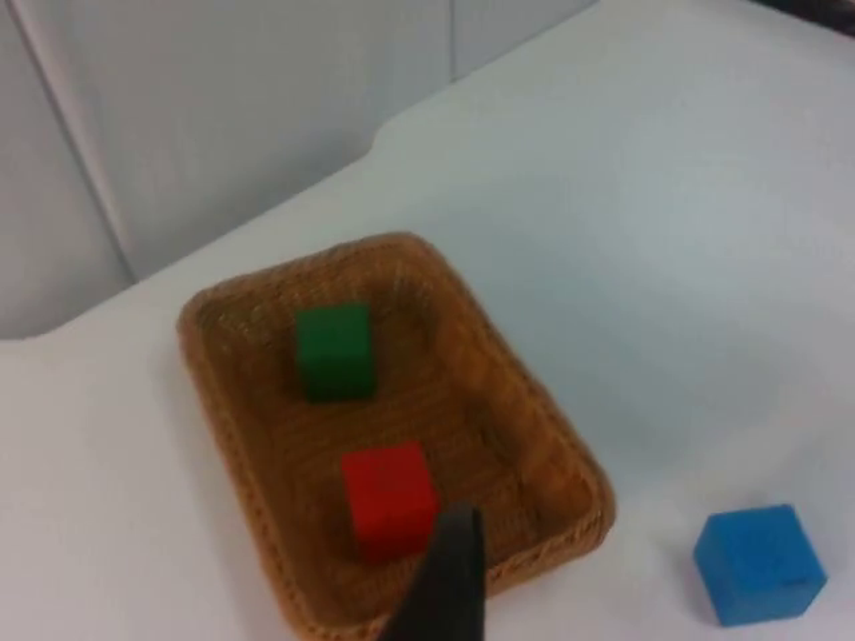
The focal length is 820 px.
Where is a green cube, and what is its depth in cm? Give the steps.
Location: (334, 334)
Edges: (329, 307), (339, 400)
Span in the image = √((339 − 329)² + (400 − 307)²) = 94 px
Actual span ≈ 6.6 cm
Depth = focal length × actual span ÷ span in the image = 820 × 6.6 ÷ 94 = 57.6 cm
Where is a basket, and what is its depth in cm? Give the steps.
Location: (502, 453)
Edges: (235, 485), (528, 373)
Span in the image = √((528 − 235)² + (485 − 373)²) = 314 px
Actual span ≈ 19.2 cm
Depth = focal length × actual span ÷ span in the image = 820 × 19.2 ÷ 314 = 50.1 cm
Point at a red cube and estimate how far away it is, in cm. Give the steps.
Location: (393, 500)
Edges: (383, 449), (403, 554)
Span in the image = √((403 − 383)² + (554 − 449)²) = 107 px
Actual span ≈ 6.3 cm
Depth = focal length × actual span ÷ span in the image = 820 × 6.3 ÷ 107 = 48.3 cm
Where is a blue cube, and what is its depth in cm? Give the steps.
Location: (758, 564)
Edges: (701, 573), (815, 557)
Span in the image = √((815 − 701)² + (573 − 557)²) = 115 px
Actual span ≈ 6.4 cm
Depth = focal length × actual span ÷ span in the image = 820 × 6.4 ÷ 115 = 45.6 cm
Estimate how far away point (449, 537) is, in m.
0.104
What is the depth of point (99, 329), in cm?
64.7
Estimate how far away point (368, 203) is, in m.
0.747
